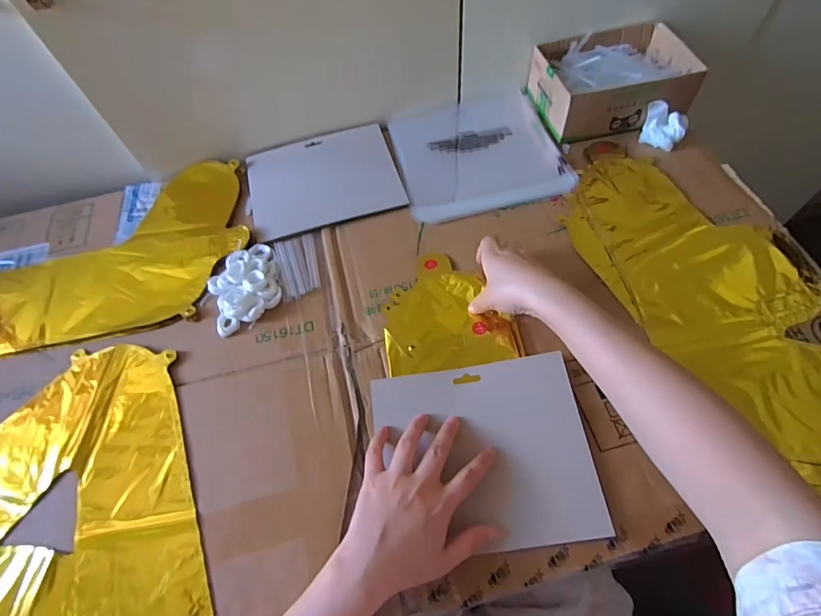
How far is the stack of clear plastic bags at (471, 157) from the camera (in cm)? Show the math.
Endpoints: (412, 214), (576, 173)
Physical span ≈ 23.1 cm
Apparent span = √((576 − 412)² + (214 − 173)²) = 169 px
Focal length ≈ 440 px
Depth = focal length × physical span ÷ apparent span = 440 × 23.1 ÷ 169 = 60.1 cm
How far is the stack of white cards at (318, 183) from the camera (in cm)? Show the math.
Endpoints: (248, 202), (394, 163)
Physical span ≈ 20.1 cm
Apparent span = √((394 − 248)² + (202 − 163)²) = 151 px
Depth = focal length × physical span ÷ apparent span = 440 × 20.1 ÷ 151 = 58.6 cm
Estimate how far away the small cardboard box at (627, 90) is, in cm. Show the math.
Endpoints: (530, 99), (704, 64)
Physical span ≈ 23.8 cm
Apparent span = √((704 − 530)² + (99 − 64)²) = 177 px
Depth = focal length × physical span ÷ apparent span = 440 × 23.8 ÷ 177 = 59.2 cm
